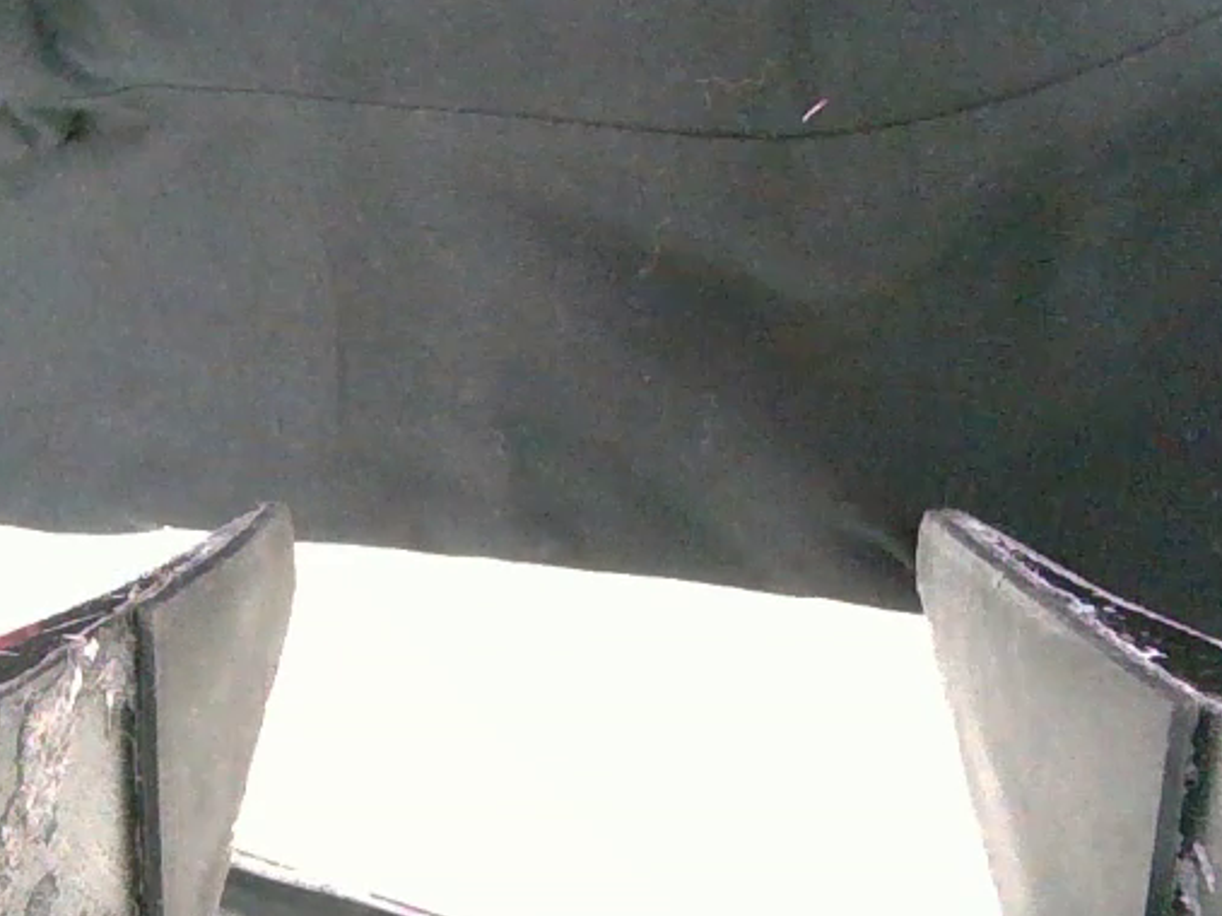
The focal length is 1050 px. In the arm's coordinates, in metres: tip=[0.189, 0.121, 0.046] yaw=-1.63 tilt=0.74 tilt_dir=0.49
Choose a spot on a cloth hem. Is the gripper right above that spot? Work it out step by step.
Cloth hem: at (623, 353)
Going straight down, the gripper lands at: (688, 461)
Error right in the picture ≈ -0.012 m
Error up in the picture ≈ 0.017 m
Picture right, in the arm's axes = (cos(yaw), sin(yaw)) = (cos(-1.63), sin(-1.63)) = (-0.059, -0.998)
Picture up, in the arm's axes = (-sin(yaw), cos(yaw)) = (0.998, -0.059)
Move = error right × picture right + error up × picture up = -0.012 × (-0.059, -0.998) + 0.017 × (0.998, -0.059) = (0.018, 0.011) m
New position = tip + move = (0.189, 0.121) + (0.018, 0.011) = (0.207, 0.132) m
Distance to move = √(0.018² + 0.011²) = 0.021 m
Lined up (within 0.02 m)? 0.021 ≥ 0.02, so no
